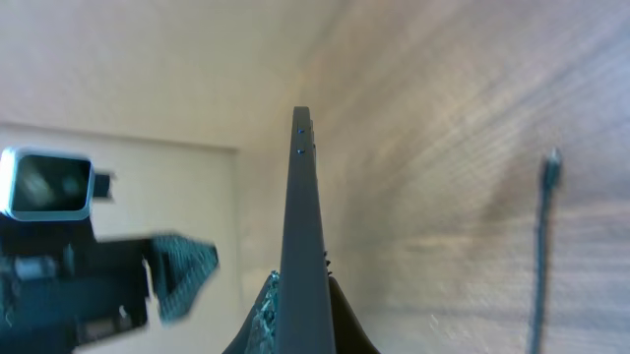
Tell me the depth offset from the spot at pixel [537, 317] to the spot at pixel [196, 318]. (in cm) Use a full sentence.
Seen from the camera, the spot at pixel [196, 318] lies further off than the spot at pixel [537, 317] by about 62.0 centimeters.

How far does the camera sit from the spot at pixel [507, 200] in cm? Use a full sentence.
The range from the camera to the spot at pixel [507, 200] is 26.2 centimeters.

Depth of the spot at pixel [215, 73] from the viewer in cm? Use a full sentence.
From the lens, the spot at pixel [215, 73] is about 65.5 centimeters away.

